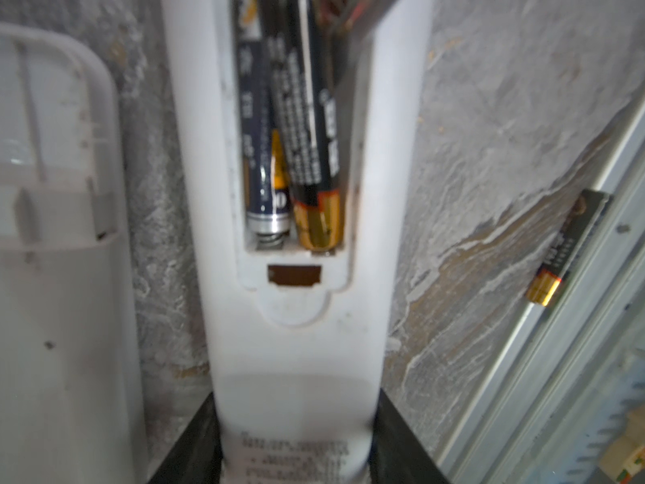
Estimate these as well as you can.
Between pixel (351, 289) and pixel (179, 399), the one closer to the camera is pixel (351, 289).
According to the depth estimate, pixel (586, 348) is 14.7 centimetres from the camera.
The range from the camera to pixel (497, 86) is 8.6 centimetres.
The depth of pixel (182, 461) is 6.1 centimetres.
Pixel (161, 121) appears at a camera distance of 6.2 centimetres.
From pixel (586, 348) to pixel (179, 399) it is 18.8 centimetres.
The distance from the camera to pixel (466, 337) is 11.9 centimetres.
